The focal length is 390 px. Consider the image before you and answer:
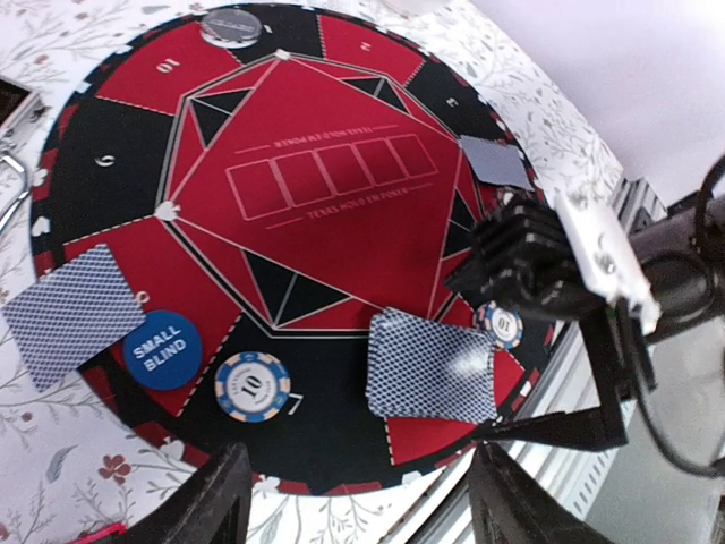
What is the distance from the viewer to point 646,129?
0.529m

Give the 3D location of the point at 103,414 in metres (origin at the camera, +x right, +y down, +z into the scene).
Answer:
(-0.149, 0.085, 0.180)

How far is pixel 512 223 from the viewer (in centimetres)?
11.2

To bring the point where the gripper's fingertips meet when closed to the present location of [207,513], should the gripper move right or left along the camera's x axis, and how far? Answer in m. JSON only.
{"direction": "left", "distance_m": 0.032}

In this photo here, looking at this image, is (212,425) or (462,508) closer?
(212,425)

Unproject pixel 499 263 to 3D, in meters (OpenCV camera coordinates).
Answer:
(0.043, -0.001, 0.113)

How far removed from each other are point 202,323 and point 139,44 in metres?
0.271

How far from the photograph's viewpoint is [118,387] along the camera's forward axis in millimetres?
188

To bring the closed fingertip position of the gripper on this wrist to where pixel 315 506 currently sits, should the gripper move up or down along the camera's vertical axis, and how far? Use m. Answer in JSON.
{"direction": "down", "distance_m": 0.095}

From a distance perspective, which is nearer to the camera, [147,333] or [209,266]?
[147,333]

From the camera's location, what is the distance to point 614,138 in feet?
1.901

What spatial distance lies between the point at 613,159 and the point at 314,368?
0.606 m

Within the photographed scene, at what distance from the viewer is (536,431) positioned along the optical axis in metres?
0.158

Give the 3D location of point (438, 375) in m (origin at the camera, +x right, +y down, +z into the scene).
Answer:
(0.052, 0.071, 0.243)

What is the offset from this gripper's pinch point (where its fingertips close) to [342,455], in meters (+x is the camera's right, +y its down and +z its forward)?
(-0.011, 0.066, 0.130)

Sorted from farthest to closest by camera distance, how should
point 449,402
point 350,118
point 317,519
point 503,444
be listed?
point 350,118
point 503,444
point 449,402
point 317,519

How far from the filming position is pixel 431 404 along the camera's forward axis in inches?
9.14

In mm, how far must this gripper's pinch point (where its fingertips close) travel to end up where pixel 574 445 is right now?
109

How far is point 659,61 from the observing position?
445mm

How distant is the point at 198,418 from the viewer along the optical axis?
0.200 m

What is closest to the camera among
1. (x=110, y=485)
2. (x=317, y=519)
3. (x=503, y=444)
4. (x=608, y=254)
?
(x=608, y=254)

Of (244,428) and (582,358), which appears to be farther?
(582,358)

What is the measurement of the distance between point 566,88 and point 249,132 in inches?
23.46

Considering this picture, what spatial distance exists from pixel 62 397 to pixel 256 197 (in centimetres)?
18.7

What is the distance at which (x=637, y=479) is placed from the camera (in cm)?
30.8

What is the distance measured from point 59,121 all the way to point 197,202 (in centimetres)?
14.4

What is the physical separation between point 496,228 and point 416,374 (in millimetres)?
145
